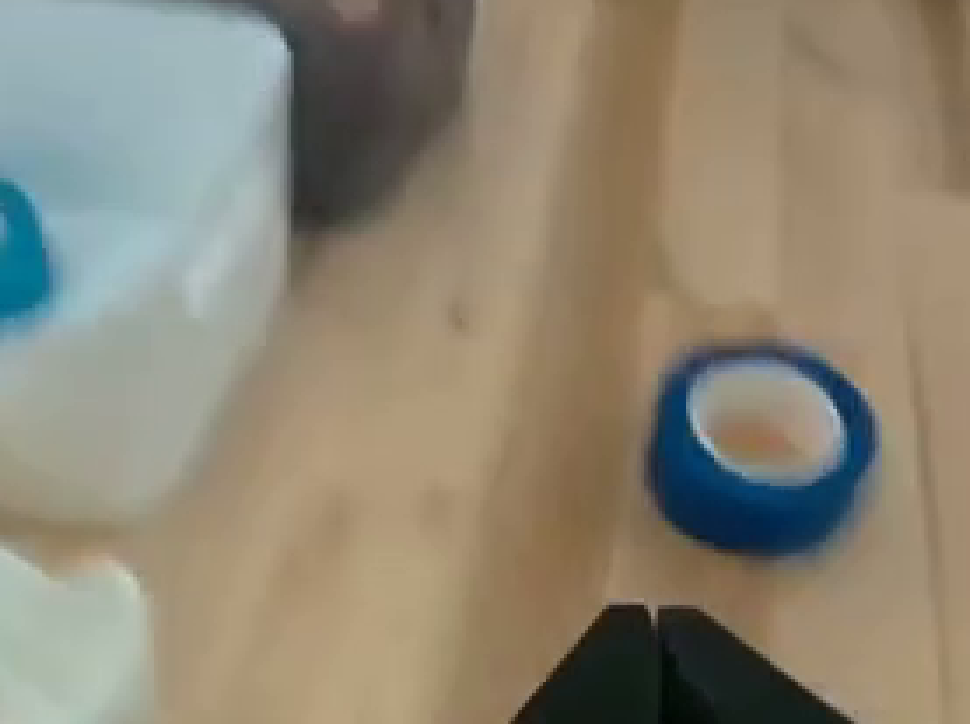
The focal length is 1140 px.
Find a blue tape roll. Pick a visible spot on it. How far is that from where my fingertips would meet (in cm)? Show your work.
Where the fingertips would meet: at (659, 654), depth ≈ 11.0 cm
Blue tape roll: at (768, 442), depth ≈ 31.5 cm
Forward = object depth - fingertip depth = 31.5 - 11.0 = 20.5 cm
Right of the fingertips ≈ 4.9 cm
Down from the fingertips ≈ -2.3 cm
Distance = √(forward² + right² + down²) = √(20.5² + 4.9² + (-2.3)²) = 21.2 cm
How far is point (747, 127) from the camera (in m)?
0.45
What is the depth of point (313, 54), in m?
0.35
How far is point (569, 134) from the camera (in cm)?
43.9
